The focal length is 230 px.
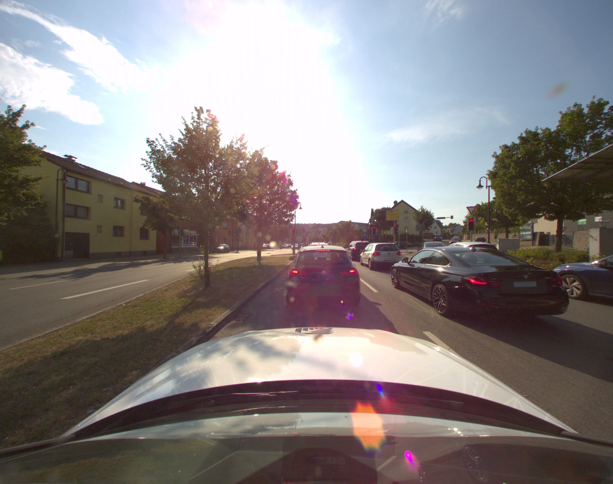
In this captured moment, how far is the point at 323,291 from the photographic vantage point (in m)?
4.98

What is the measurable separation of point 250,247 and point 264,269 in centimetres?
5504

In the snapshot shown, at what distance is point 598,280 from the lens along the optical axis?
527cm

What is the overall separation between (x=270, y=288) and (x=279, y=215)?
9.28m

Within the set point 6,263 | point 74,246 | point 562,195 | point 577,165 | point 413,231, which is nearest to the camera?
point 577,165

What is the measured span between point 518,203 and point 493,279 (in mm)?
12543

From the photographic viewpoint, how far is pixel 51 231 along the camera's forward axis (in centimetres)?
1715

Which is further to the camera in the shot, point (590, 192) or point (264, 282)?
point (590, 192)

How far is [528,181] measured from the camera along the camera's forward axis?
12.8 metres

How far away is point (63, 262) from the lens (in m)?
17.2

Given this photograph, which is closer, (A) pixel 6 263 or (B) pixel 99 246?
(A) pixel 6 263

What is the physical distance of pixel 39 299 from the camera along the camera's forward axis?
647 cm

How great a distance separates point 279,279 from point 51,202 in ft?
67.0

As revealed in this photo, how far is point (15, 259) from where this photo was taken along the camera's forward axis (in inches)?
597

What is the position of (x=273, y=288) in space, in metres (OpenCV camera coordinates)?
(-1.23, 1.57, 7.61)

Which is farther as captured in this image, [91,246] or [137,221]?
[137,221]

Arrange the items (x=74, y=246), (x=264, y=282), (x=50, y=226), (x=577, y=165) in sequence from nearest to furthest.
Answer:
1. (x=264, y=282)
2. (x=577, y=165)
3. (x=50, y=226)
4. (x=74, y=246)

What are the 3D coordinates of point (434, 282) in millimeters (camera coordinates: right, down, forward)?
(2732, 910, 5083)

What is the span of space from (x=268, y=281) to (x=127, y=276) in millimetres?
7908

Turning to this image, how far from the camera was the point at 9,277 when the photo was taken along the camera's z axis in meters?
10.7

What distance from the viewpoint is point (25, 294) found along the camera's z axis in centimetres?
717

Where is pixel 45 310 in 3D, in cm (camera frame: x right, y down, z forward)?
(-620, 160, 535)

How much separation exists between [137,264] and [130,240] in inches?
345
